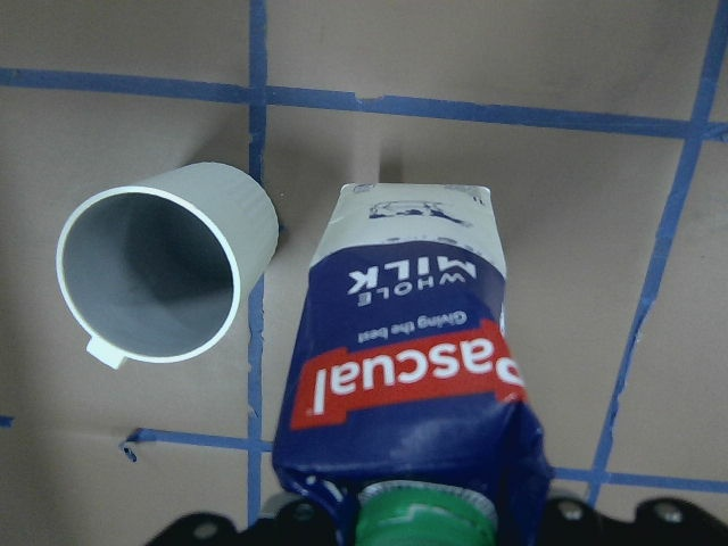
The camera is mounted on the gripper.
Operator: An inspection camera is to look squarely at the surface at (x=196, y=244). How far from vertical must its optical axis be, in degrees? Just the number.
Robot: 1
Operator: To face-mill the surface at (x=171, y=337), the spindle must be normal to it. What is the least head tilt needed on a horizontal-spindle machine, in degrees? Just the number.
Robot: 3
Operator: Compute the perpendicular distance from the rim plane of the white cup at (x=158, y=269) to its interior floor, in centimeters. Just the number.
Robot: 9.4
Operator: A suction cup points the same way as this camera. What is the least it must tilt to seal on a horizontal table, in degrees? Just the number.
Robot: 20
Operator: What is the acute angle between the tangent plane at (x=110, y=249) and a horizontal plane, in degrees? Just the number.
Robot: 88
